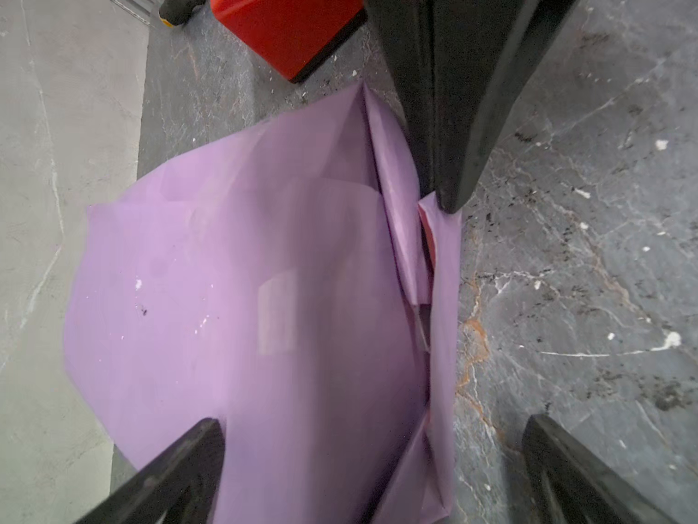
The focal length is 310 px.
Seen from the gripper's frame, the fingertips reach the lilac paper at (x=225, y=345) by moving 5 centimeters to the left, 2 centimeters up and 2 centimeters forward.
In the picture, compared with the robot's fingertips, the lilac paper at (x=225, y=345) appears higher.
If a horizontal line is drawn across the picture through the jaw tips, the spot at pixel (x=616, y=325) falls above it.
